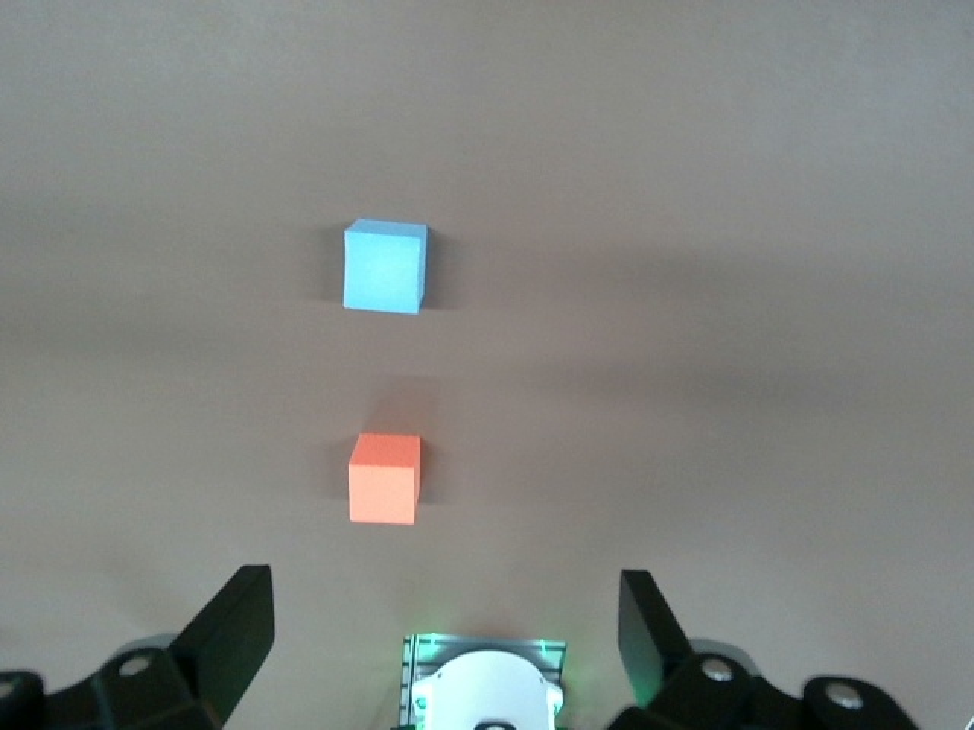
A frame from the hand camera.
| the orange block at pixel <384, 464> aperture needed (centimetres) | 6.4 |
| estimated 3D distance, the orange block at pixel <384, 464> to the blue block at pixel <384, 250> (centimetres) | 19.7 |
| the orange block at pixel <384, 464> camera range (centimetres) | 53.7 |
